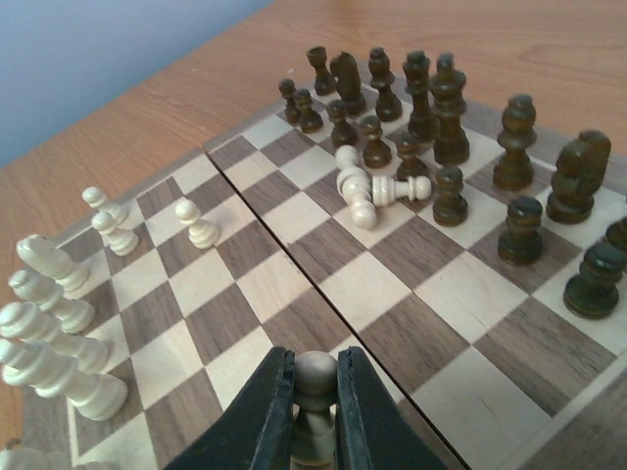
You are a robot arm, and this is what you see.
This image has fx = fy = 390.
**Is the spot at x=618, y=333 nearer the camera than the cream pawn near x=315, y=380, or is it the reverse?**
The cream pawn near x=315, y=380.

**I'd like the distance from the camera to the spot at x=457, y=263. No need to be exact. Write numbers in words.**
Six inches.

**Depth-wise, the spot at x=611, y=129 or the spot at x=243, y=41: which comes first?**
The spot at x=611, y=129.

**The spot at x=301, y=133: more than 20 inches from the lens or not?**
Nope.

